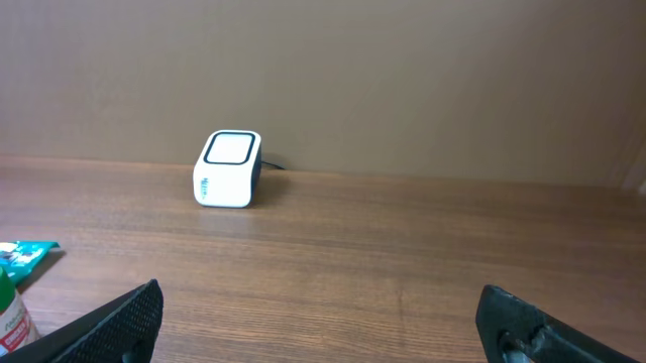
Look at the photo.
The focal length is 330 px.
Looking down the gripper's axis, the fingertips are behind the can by 10.1 cm.
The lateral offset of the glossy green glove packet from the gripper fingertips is 33.9 cm left.
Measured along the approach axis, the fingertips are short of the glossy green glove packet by 22.7 cm.
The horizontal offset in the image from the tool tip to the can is 22.6 cm left.
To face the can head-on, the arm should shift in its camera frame down.
